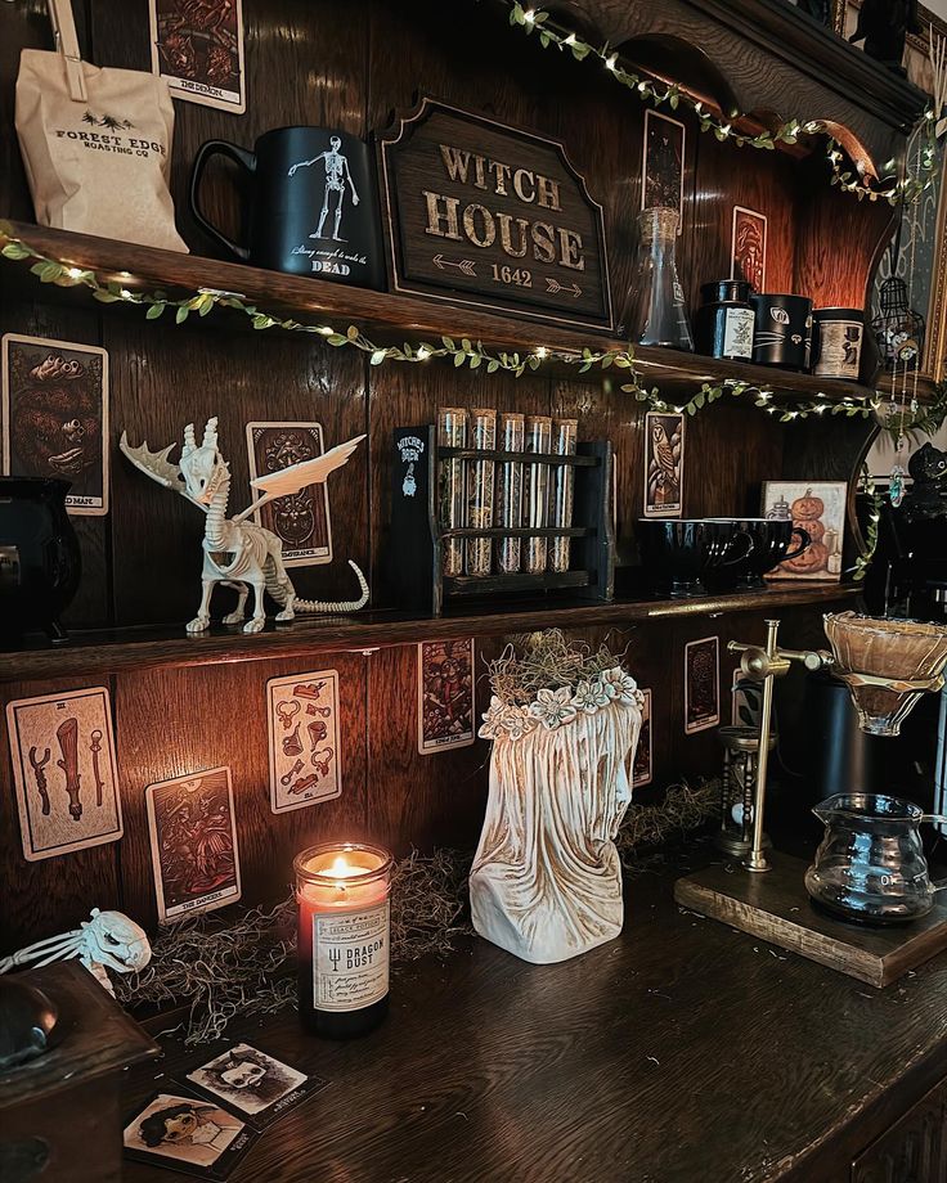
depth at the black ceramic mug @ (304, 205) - 957 mm
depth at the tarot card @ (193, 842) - 1035 mm
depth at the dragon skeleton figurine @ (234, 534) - 951 mm
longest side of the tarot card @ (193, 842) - 113 mm
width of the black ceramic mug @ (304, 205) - 162 mm
